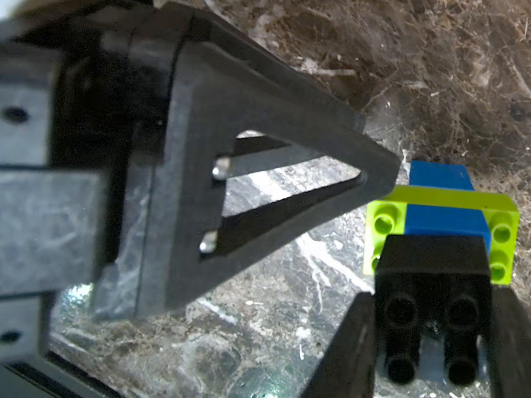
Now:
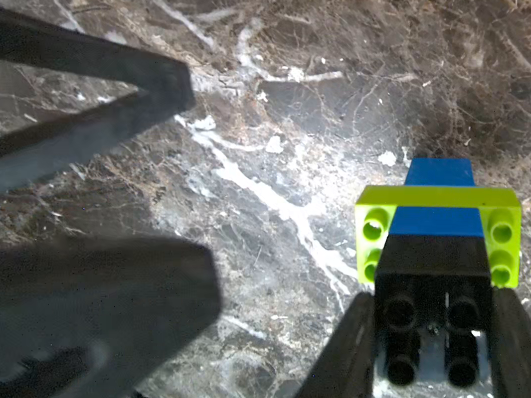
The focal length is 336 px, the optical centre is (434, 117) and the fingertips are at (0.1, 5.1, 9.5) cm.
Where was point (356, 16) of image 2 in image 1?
[377, 21]
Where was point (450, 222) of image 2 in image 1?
[457, 221]
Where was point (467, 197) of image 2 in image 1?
[471, 199]
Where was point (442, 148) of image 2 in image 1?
[441, 155]
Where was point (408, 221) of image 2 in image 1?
[418, 218]
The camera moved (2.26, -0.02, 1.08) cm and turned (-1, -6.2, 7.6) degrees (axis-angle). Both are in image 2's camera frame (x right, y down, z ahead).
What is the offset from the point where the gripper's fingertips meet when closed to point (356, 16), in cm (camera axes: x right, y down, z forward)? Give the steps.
Match in image 1: (377, 21)
Lens distortion: small
Without the rotation = (377, 21) rotated by (1, 6.2, -7.6) degrees = (401, 22)
Parallax in x = 401 - 356 = 45 px
Pixels from centre = 401 - 434 = -33 px
Depth = (focal length * move right - pixels from centre * move ahead) / parallax = (336 * 2.26 - (-33) * 1.08) / 45 = (759.36 - (-35.64)) / 45 = 795 / 45 = 17.7 cm
Right of the camera: about -4.1 cm
Down from the camera: about -5.0 cm
Offset = (right, down, depth) - fingertips = (-4.1, -5.0, 17.7) - (0.1, 5.1, 9.5) = (-4.2, -10.1, 8.2) cm
If I closed now, would that point be between the fingertips? no
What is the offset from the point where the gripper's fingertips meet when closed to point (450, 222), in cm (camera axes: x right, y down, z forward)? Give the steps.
Match in image 1: (457, 221)
Lens distortion: small
Without the rotation = (457, 221) rotated by (1, 6.2, -7.6) degrees = (507, 210)
Parallax in x = 507 - 450 = 57 px
Pixels from centre = 507 - 434 = 73 px
Depth = (focal length * move right - pixels from centre * move ahead) / parallax = (336 * 2.26 - 73 * 1.08) / 57 = (759.36 - 78.84) / 57 = 680.52 / 57 = 11.9 cm
Right of the camera: about 0.6 cm
Down from the camera: about 3.5 cm
Offset = (right, down, depth) - fingertips = (0.6, 3.5, 11.9) - (0.1, 5.1, 9.5) = (0.5, -1.6, 2.4) cm
If I closed now, would that point be between the fingertips? no
